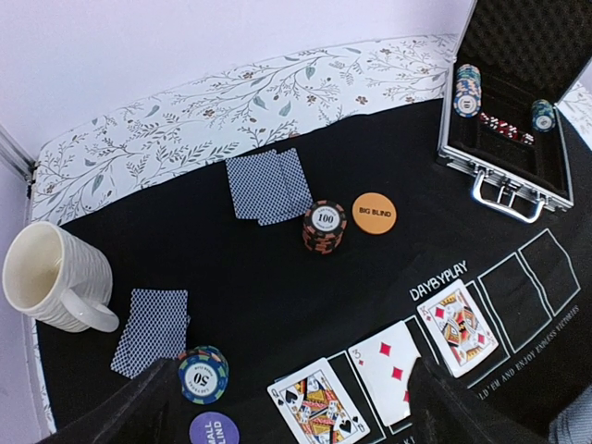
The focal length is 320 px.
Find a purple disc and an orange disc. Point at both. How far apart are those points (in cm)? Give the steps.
Purple disc: pixel (214, 430), depth ≈ 23.3 cm
Orange disc: pixel (374, 213), depth ≈ 32.8 cm
Gap in the image plane ≈ 25.1 cm
Depth gap = 32.8 − 23.3 = 9.5 cm
Distance = √(gap in the image plane² + depth gap²) = √(25.1² + 9.5²) = 26.8 cm
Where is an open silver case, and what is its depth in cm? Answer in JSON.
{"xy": [504, 176], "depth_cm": 31.9}
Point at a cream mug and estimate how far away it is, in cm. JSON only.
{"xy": [46, 277], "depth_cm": 26.4}
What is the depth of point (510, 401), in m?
0.232
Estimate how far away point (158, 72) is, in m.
0.405
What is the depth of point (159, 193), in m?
0.347
